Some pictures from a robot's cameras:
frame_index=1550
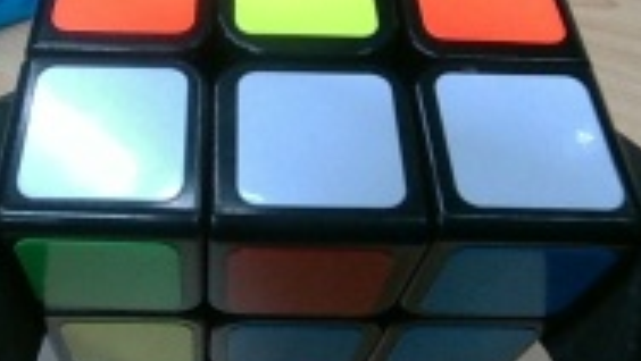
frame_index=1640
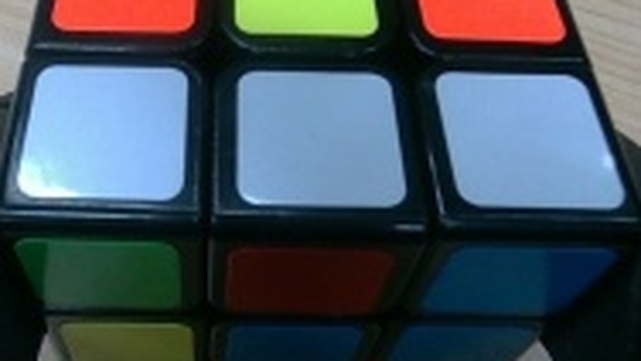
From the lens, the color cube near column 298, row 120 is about 0.07 meters away.
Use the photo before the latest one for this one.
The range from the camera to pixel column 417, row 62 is 0.08 meters.
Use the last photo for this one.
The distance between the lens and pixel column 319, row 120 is 0.07 meters.
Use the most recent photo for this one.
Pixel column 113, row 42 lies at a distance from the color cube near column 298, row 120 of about 0.02 meters.
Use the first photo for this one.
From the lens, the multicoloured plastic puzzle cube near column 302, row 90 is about 0.07 meters away.
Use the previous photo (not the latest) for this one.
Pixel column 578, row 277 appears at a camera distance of 0.08 meters.
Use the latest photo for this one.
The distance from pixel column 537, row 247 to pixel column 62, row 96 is 0.05 meters.
